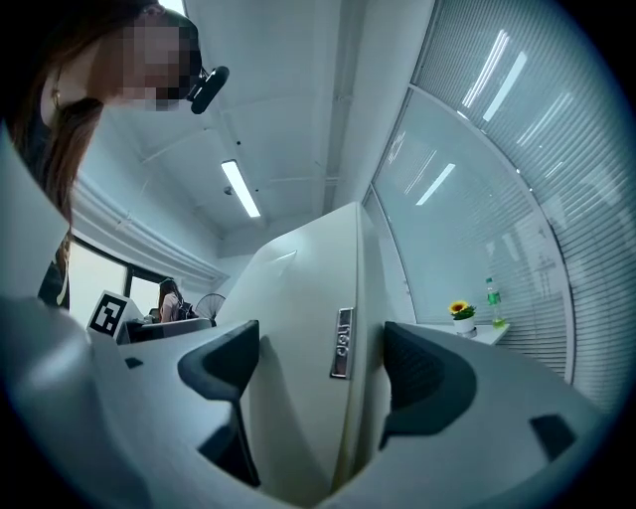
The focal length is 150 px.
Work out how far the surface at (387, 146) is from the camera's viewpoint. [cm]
I'd estimate 113.6 cm.
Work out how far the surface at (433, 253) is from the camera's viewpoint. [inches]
34.7 in or so.
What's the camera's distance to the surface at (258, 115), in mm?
That's 1471 mm.
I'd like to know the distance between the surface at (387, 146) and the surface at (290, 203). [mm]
~2517 mm
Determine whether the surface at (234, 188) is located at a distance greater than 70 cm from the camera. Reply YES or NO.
YES.
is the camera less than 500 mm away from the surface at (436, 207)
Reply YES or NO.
NO.
